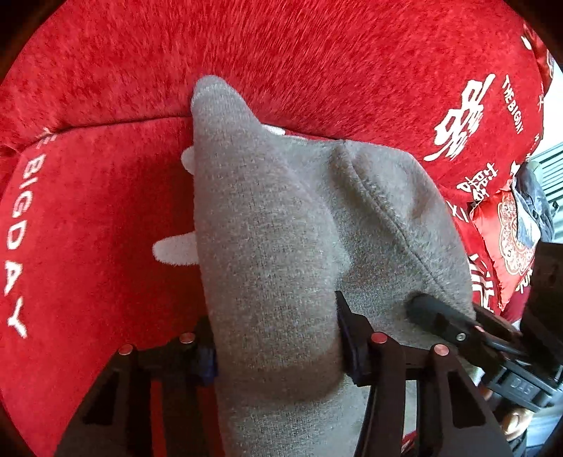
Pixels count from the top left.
Tell me how far into the scene the small grey fleece garment at (274, 225) sits, measured from the camera.
0.099 meters
Relative to the camera, is the surface at (255, 209) nearer than the surface at (289, 400)? Return a boolean.
false
From the camera, how far is the surface at (130, 353)?
0.063 meters
am i right that the surface at (408, 292) is further from camera than the surface at (227, 366)
Return a boolean.
true
How far off is the surface at (329, 106) from whoever took this picture?
0.185 meters
what is distance between the small grey fleece garment at (274, 225) and the surface at (289, 400)
0.076 meters
Camera-to-surface at (353, 350) range?
0.075 meters
how far is the surface at (408, 292) from the surface at (130, 353) in real life
0.172 meters
